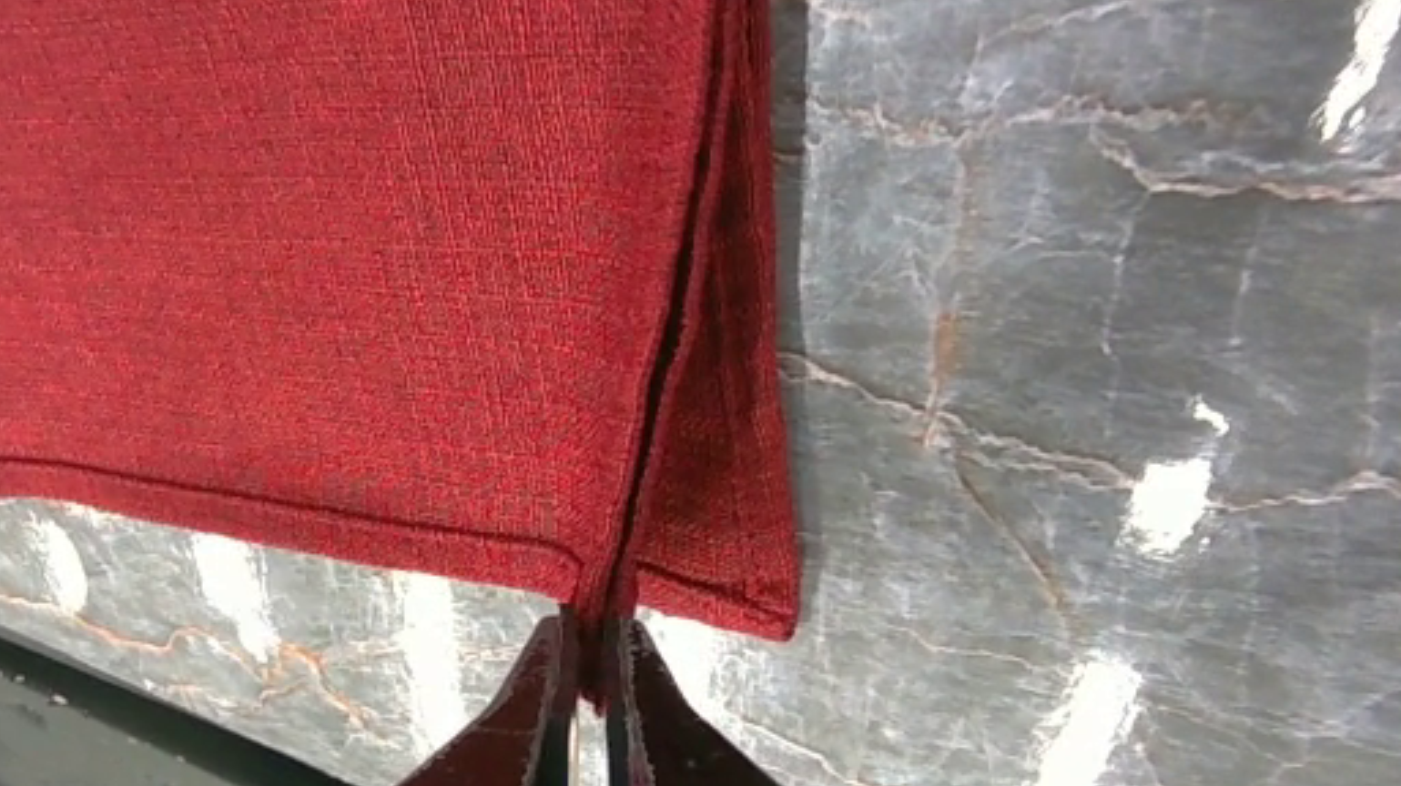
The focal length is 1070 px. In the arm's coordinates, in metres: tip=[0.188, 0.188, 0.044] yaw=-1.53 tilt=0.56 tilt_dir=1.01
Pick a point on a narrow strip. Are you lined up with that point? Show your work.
Narrow strip: pixel (755, 380)
Going straight down, the gripper lands at: (676, 536)
Offset right in the image: about 0.010 m
Offset up in the image: about 0.030 m
Image right, in the arm's axes = (cos(yaw), sin(yaw)) = (cos(-1.53), sin(-1.53)) = (0.041, -0.999)
Image up, in the arm's axes = (-sin(yaw), cos(yaw)) = (0.999, 0.041)
Move = offset right * image right + offset up * image up = 0.010 * (0.041, -0.999) + 0.030 * (0.999, 0.041) = (0.030, -0.009) m
Goal = tip + move = (0.188, 0.188) + (0.030, -0.009) = (0.218, 0.179) m
Length of the move = sqrt(0.030^2 + (-0.009)^2) = 0.031 m
Lined up (within 0.02 m)? 0.031 >= 0.02, so no
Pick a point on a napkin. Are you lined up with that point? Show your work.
Napkin: pixel (233, 162)
Going straight down, the gripper lands at: (676, 536)
Offset right in the image: about -0.080 m
Offset up in the image: about 0.050 m
Image right, in the arm's axes = (cos(yaw), sin(yaw)) = (cos(-1.53), sin(-1.53)) = (0.041, -0.999)
Image up, in the arm's axes = (-sin(yaw), cos(yaw)) = (0.999, 0.041)
Move = offset right * image right + offset up * image up = -0.080 * (0.041, -0.999) + 0.050 * (0.999, 0.041) = (0.047, 0.082) m
Goal = tip + move = (0.188, 0.188) + (0.047, 0.082) = (0.235, 0.270) m
Length of the move = sqrt(0.047^2 + 0.082^2) = 0.095 m
Lined up (within 0.02 m)? 0.095 >= 0.02, so no
